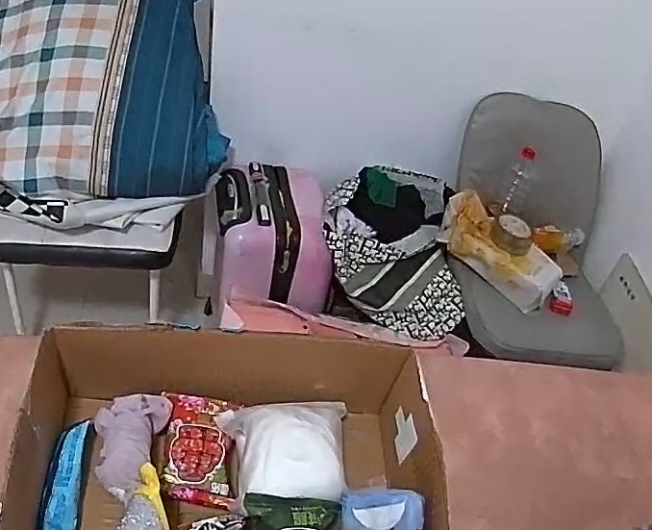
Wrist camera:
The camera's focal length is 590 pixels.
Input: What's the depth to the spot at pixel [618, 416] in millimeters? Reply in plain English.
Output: It's 713 mm away.
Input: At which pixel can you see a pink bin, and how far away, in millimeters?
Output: I can't answer that: there isn't a pink bin in the photo.
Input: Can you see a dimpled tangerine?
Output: nope
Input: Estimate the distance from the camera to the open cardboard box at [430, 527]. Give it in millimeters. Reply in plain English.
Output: About 447 mm.
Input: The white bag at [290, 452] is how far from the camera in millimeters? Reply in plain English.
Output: Maybe 487 mm.
